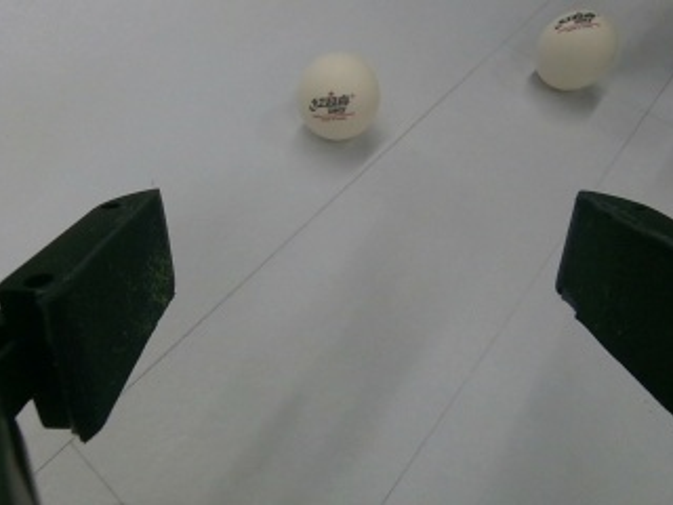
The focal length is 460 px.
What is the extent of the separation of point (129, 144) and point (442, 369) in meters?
0.177

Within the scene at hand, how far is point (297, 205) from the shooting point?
8.10 inches

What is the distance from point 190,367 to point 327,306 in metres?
0.055

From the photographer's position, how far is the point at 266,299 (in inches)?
7.08

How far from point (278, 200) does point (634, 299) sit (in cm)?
15.4

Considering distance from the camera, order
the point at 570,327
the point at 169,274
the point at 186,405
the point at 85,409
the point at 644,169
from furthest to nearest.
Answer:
the point at 644,169, the point at 570,327, the point at 186,405, the point at 169,274, the point at 85,409

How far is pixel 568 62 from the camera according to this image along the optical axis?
0.237 meters

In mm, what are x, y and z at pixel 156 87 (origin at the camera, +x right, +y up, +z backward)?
(-96, 88, -242)

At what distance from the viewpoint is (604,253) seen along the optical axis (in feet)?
0.270

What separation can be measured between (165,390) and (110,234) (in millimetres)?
101

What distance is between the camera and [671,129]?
0.249m

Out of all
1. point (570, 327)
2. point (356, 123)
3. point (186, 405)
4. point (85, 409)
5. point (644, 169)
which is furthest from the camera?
point (644, 169)

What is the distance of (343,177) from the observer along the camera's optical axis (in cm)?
21.7

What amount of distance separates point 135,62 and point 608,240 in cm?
25.7

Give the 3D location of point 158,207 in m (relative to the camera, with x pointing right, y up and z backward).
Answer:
(-0.036, 0.009, -0.091)

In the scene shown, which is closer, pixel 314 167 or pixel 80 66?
pixel 314 167

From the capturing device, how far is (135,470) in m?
0.144

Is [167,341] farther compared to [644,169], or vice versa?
[644,169]

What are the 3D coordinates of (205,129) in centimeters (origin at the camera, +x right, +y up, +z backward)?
(-6.6, 6.2, -22.8)

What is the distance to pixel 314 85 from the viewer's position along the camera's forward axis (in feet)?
0.666

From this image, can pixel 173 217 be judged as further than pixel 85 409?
Yes

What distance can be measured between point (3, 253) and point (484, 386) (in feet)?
0.644

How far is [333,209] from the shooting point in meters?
0.206
